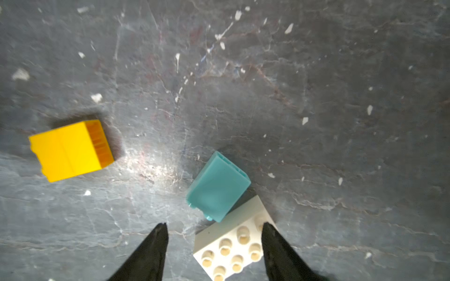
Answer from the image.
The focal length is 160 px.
Prompt: With the gripper not moving, is it right or left that the yellow brick at pixel <72, 151> must go in the image to align with it?
Response: right

Prompt: In the photo, is the yellow brick at pixel <72, 151> right or left of the glossy blue oblong brick at pixel <221, 183>?
Response: left

